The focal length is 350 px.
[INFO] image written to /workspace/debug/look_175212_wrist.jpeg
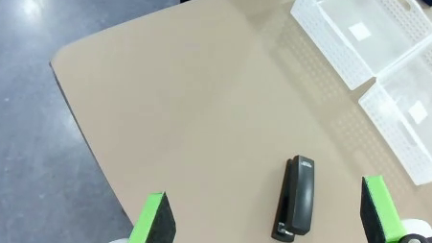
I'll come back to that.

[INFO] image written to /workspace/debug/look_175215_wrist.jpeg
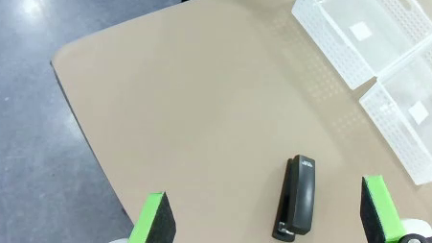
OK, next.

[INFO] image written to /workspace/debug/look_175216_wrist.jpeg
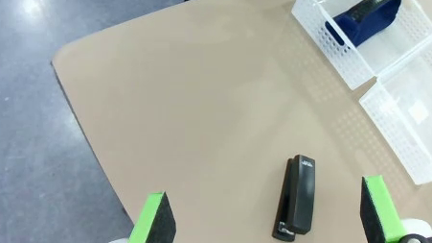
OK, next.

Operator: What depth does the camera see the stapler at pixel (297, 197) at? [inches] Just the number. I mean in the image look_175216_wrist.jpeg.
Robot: 17.1
